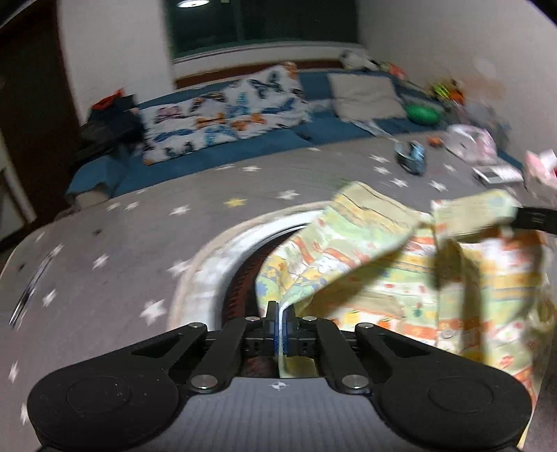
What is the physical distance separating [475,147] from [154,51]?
6.415ft

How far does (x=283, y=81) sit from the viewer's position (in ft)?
5.106

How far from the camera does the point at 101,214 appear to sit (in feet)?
1.260

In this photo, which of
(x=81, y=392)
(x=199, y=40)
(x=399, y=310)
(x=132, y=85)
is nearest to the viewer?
(x=81, y=392)

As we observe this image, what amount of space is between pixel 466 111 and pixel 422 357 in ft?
6.352

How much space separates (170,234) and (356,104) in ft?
6.220

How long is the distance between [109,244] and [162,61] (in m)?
1.785

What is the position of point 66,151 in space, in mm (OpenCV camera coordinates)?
(-1703, -750, 1434)

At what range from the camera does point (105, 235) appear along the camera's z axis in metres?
0.335

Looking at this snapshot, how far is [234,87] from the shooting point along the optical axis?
1496 millimetres

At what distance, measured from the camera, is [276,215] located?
1.081 ft

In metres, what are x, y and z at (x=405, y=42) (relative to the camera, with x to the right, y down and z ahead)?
(1.173, -1.909, 1.653)

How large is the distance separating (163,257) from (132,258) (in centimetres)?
4.8

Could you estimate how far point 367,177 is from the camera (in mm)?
387

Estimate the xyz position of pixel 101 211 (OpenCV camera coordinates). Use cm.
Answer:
(-32.8, -6.3, 39.1)

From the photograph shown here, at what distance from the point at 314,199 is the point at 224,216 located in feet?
0.410

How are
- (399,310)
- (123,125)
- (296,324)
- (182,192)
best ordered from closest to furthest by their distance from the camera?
1. (296,324)
2. (399,310)
3. (182,192)
4. (123,125)

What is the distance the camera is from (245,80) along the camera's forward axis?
4.913ft

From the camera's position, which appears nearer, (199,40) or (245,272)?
(245,272)

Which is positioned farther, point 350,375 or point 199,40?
point 199,40

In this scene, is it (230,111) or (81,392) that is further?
(230,111)

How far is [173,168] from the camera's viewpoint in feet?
4.187

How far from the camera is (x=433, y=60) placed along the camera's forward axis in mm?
1487
